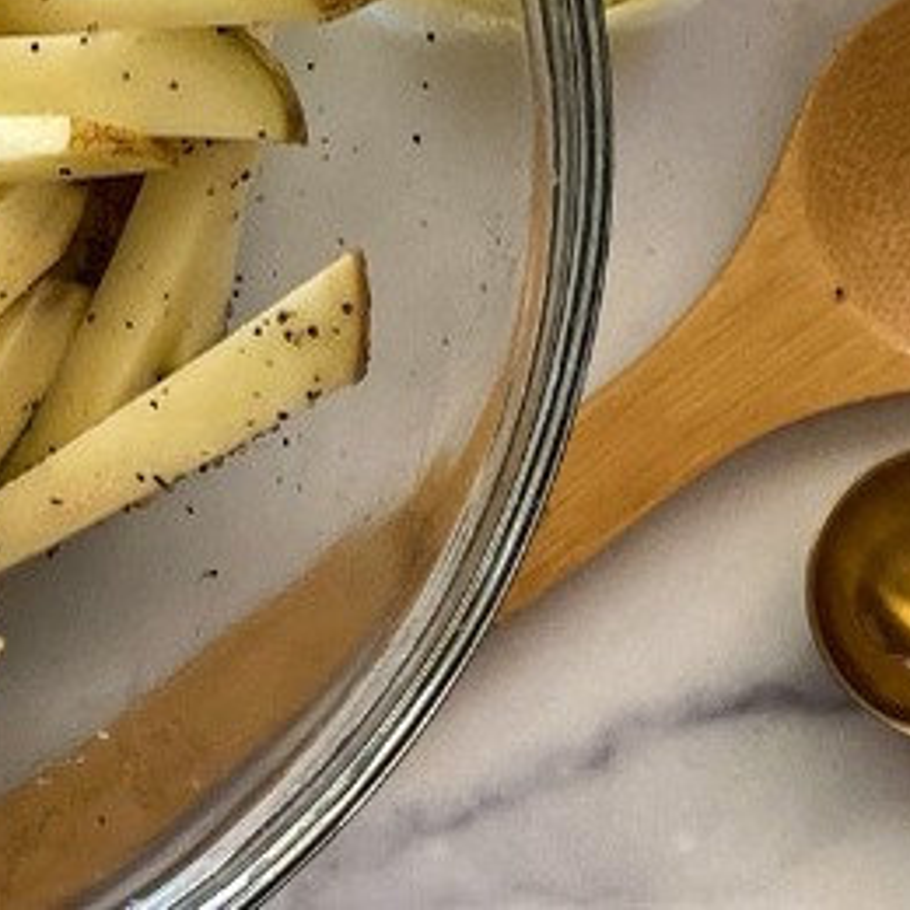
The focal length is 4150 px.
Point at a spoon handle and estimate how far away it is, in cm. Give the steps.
Location: (712, 390)
Opposite edges: (505, 596), (834, 278)
Size in the image = √((834 - 505)² + (596 - 278)²) = 458 px
Actual size ≈ 6.4 cm
Depth = focal length · actual size / size in the image = 4150 · 6.4 / 458 = 58.0 cm
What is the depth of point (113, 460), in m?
0.52
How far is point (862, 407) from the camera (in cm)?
59.3
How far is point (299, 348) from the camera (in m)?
0.52
